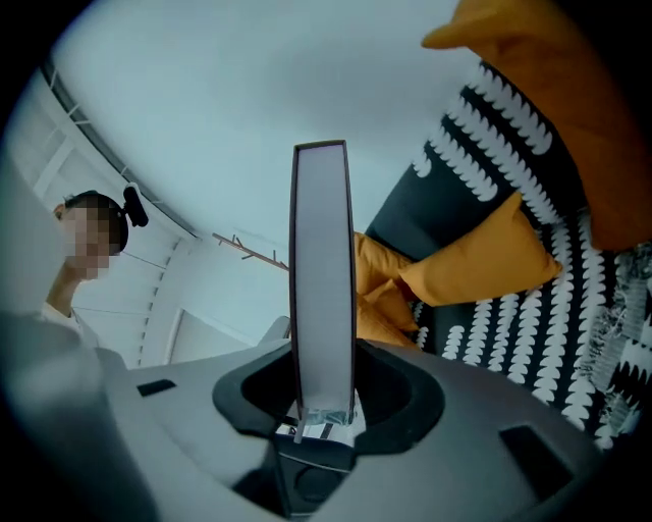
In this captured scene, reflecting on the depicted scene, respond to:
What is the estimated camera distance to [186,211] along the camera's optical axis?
116.1cm

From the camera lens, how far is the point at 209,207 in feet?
3.065

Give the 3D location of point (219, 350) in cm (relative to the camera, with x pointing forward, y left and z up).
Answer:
(159.0, 139.4, -114.8)

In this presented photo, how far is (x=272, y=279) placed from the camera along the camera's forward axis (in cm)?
173.6

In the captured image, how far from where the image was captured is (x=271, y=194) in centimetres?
62.1

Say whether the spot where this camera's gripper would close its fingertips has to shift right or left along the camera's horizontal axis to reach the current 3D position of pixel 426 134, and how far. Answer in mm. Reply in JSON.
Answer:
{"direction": "right", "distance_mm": 215}

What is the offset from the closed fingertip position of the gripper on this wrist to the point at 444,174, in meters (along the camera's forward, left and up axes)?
(0.131, -0.241, 0.226)

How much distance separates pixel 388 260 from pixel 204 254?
2.236 meters

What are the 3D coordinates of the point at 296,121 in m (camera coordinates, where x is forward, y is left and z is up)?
(0.302, 0.075, 0.350)

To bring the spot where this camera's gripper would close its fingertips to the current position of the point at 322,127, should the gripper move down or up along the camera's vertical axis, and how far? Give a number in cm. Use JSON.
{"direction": "up", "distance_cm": 37.9}

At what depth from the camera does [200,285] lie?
1.662 meters

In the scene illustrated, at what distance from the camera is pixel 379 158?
33.5cm

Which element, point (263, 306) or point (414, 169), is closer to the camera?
point (414, 169)

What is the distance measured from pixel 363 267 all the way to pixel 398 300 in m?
0.159

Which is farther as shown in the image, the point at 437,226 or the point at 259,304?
the point at 259,304

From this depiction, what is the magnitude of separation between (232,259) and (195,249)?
26.23 inches

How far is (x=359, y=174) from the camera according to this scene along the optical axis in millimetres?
406

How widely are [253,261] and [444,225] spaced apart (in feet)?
6.121

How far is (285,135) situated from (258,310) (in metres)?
1.748

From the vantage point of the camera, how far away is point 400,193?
355mm

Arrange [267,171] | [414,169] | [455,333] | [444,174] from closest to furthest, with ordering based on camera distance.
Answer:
[444,174] < [414,169] < [455,333] < [267,171]

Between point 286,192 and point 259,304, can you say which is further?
point 259,304

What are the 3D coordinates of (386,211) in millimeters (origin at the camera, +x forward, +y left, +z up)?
(436, -181, 152)

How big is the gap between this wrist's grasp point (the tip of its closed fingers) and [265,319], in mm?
1807

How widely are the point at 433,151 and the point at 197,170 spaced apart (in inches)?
37.92

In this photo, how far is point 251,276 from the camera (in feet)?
5.663

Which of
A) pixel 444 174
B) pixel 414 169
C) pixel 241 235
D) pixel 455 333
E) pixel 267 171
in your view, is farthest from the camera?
pixel 241 235
